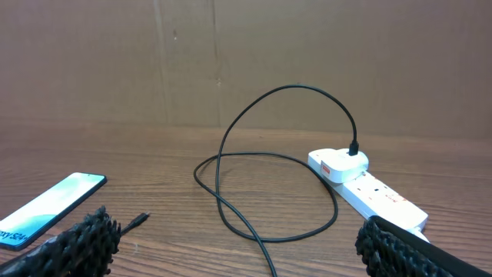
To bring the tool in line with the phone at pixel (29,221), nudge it left.
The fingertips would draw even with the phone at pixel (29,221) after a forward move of 19.6 cm.
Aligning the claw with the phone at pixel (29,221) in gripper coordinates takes 30.6 cm left and 18.4 cm down.
